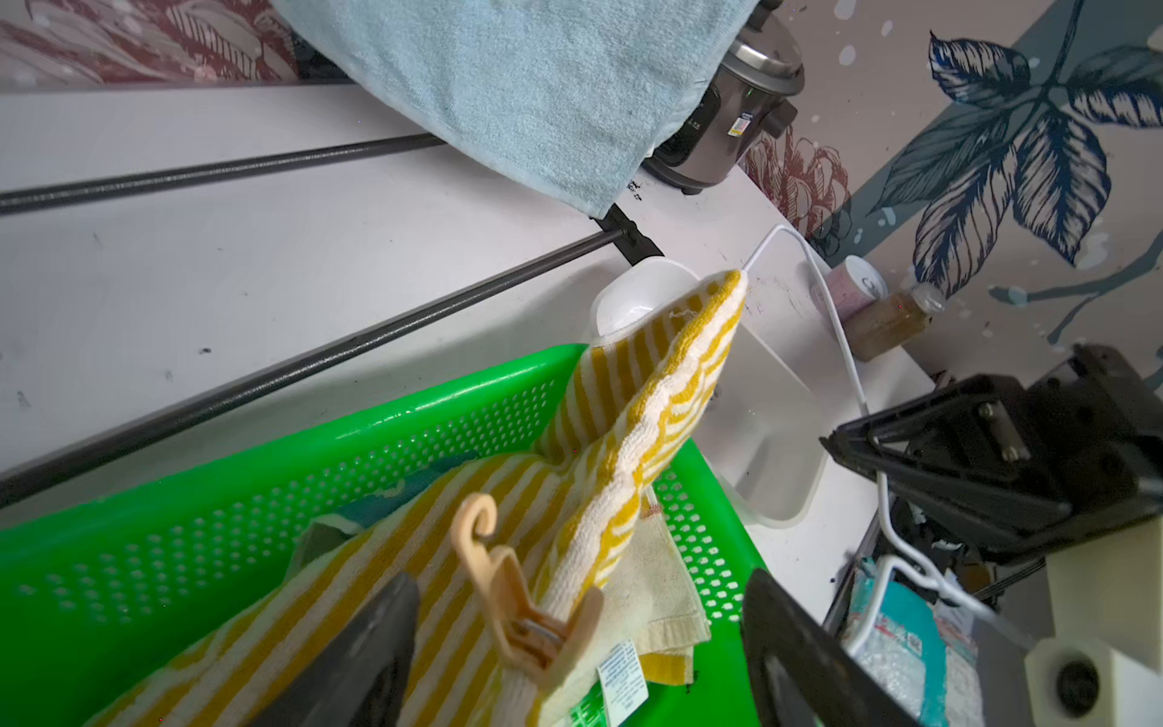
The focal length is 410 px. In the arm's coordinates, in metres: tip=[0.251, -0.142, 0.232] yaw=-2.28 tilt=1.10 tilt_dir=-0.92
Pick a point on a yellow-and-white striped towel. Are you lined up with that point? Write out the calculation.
Yellow-and-white striped towel: pixel (635, 441)
Spot straight below the gripper: (454, 626)
Offset right in the image ≈ 0.046 m
Offset up in the image ≈ 0.059 m
Image right, in the arm's axes = (cos(yaw), sin(yaw)) = (cos(-2.28), sin(-2.28)) = (-0.651, -0.759)
Image up, in the arm's axes = (-sin(yaw), cos(yaw)) = (0.759, -0.651)
Move = offset right · image right + offset up · image up = 0.046 · (-0.651, -0.759) + 0.059 · (0.759, -0.651) = (0.015, -0.073) m
Goal = tip + move = (0.251, -0.142) + (0.015, -0.073) = (0.266, -0.215) m
Distance to move = √(0.015² + (-0.073)²) = 0.075 m
Lined up (within 0.02 m)? 0.075 ≥ 0.02, so no
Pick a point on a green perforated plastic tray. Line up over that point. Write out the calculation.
Green perforated plastic tray: pixel (188, 503)
Spot straight below the gripper: (454, 626)
Offset right in the image ≈ -0.128 m
Offset up in the image ≈ 0.037 m
Image right, in the arm's axes = (cos(yaw), sin(yaw)) = (cos(-2.28), sin(-2.28)) = (-0.651, -0.759)
Image up, in the arm's axes = (-sin(yaw), cos(yaw)) = (0.759, -0.651)
Move = offset right · image right + offset up · image up = -0.128 · (-0.651, -0.759) + 0.037 · (0.759, -0.651) = (0.111, 0.073) m
Goal = tip + move = (0.251, -0.142) + (0.111, 0.073) = (0.362, -0.069) m
Distance to move = √(0.111² + 0.073²) = 0.133 m
Lined up to begin with (within 0.02 m)? 0.133 ≥ 0.02, so no
